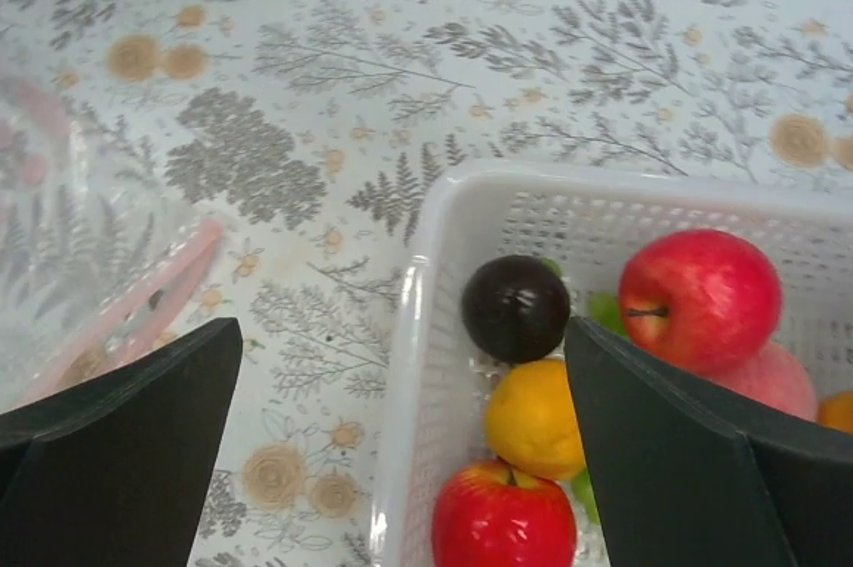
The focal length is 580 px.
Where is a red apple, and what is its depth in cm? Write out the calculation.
Location: (502, 520)
Opposite edges: (433, 531), (575, 531)
Span in the image = 575 - 433 = 142 px
Actual span ≈ 7.5 cm
Distance = focal length × actual span / span in the image = 580 × 7.5 / 142 = 30.6 cm
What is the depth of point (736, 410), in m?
0.086
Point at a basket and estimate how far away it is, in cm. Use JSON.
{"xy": [580, 216], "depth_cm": 32.2}
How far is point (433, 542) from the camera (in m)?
0.313
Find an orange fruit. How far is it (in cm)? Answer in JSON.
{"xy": [849, 412], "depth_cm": 32.4}
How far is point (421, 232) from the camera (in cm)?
29.9
